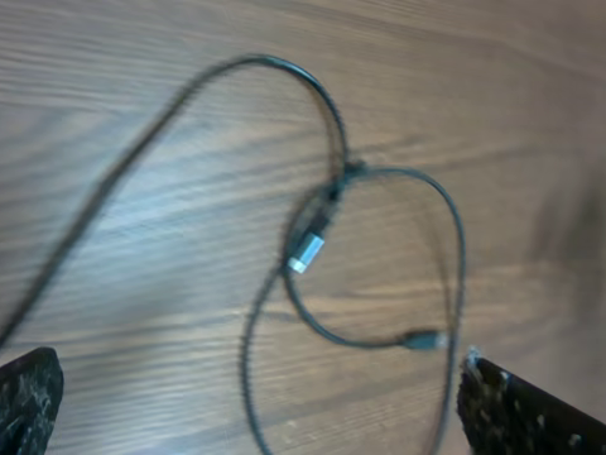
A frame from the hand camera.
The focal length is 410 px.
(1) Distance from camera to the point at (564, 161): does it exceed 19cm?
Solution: Yes
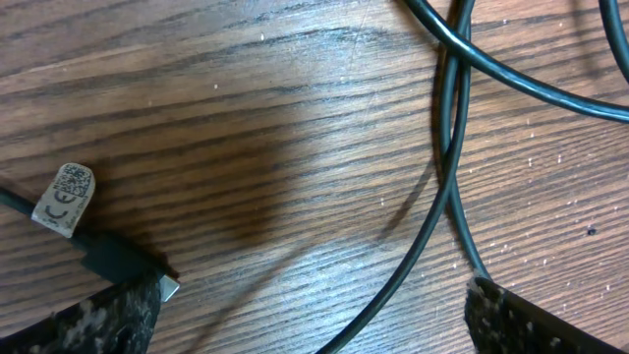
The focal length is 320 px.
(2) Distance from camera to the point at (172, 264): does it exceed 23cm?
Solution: No
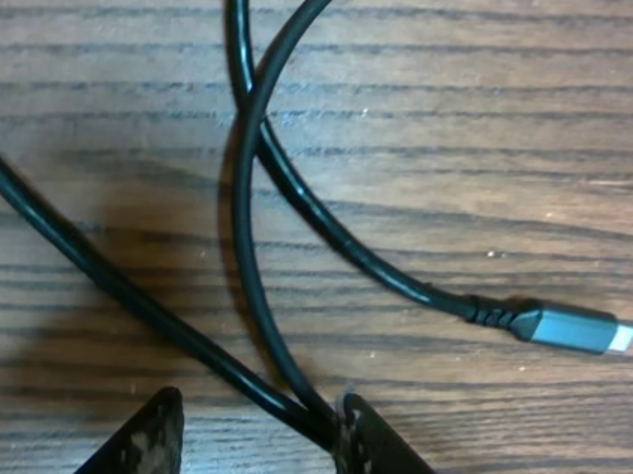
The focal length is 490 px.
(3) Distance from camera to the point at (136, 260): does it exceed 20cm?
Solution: No
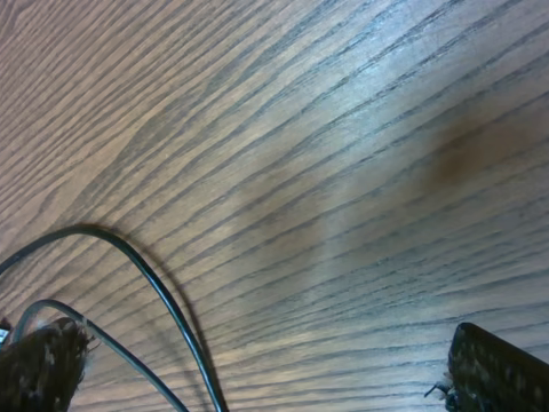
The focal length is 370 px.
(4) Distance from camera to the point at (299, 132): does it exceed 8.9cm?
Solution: Yes
